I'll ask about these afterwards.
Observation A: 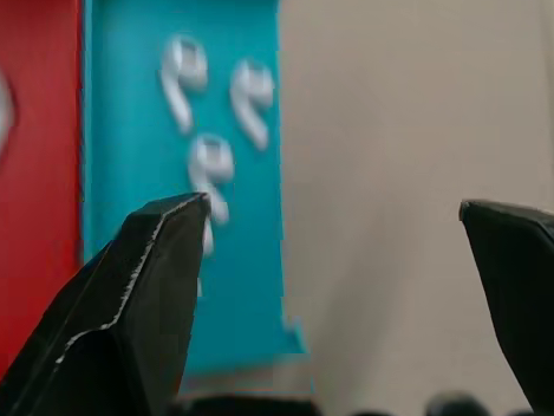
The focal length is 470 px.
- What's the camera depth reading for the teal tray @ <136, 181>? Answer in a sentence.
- The teal tray @ <136, 181> sits about 17.0 cm away.
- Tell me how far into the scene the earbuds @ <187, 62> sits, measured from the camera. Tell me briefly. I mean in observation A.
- Looks like 17.9 cm.
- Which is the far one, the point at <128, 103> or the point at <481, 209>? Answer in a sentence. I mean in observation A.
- I think the point at <128, 103>.
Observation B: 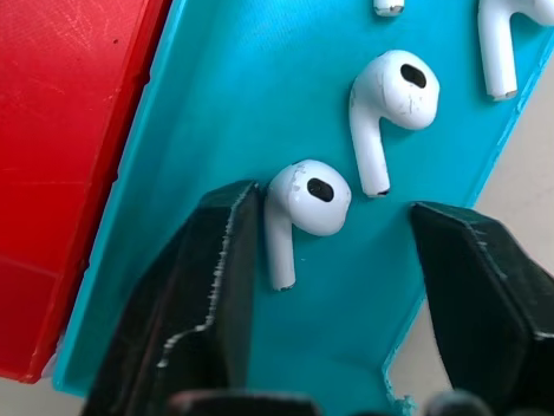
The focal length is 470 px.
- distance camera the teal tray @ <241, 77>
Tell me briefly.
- 9.5 cm from the camera.
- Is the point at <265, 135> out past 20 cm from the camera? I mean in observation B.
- no
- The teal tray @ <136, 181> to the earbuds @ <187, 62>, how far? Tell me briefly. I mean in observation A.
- Roughly 5.0 cm in a straight line.
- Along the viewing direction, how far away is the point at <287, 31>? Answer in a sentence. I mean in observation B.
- I'd say 9.3 cm.
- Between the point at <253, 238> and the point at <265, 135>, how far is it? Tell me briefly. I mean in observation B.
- About 2.2 cm apart.
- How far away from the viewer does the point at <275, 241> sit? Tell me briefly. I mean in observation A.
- Roughly 18.9 cm from the viewpoint.
